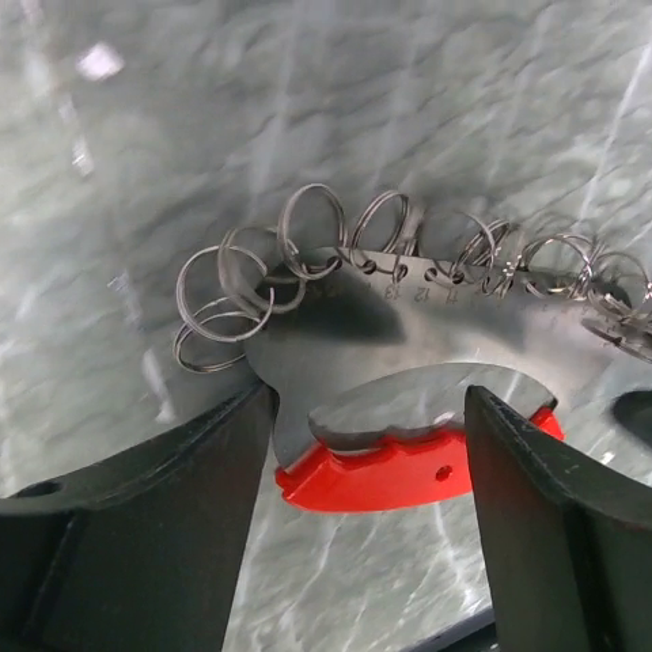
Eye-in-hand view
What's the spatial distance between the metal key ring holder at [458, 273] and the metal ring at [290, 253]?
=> 5 cm
